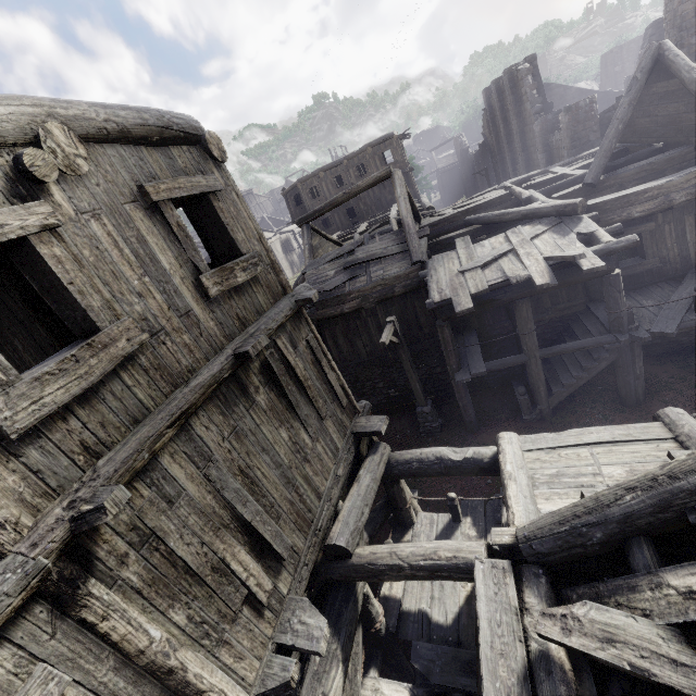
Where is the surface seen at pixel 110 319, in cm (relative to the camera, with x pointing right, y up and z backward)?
(-222, 27, -325)

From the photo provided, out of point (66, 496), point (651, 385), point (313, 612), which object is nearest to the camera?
point (66, 496)

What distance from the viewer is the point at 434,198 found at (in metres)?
62.3

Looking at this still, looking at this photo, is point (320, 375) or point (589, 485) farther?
point (320, 375)

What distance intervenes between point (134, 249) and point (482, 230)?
12.8 metres

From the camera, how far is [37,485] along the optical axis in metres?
2.57

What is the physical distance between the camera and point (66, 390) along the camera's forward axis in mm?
2785

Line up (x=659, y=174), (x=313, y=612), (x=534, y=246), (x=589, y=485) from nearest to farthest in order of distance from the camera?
(x=313, y=612), (x=589, y=485), (x=534, y=246), (x=659, y=174)

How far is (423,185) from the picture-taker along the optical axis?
44844mm

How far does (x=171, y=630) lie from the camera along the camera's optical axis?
10.0ft

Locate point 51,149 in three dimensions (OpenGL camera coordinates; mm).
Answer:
(-2646, 1772, -3107)

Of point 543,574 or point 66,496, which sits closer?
point 66,496

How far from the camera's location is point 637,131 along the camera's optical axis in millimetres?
13953

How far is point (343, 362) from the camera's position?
14641 millimetres

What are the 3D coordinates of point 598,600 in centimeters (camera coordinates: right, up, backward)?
(213, -215, -296)

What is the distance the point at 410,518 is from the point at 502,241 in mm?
8503

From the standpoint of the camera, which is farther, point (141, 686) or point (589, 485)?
point (589, 485)

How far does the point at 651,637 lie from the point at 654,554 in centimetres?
68

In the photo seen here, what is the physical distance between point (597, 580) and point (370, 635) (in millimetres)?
4034

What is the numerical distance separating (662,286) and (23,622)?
15.0 metres

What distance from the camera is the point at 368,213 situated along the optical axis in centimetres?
3044

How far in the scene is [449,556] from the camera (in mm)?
4055

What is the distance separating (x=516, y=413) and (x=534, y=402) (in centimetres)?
87
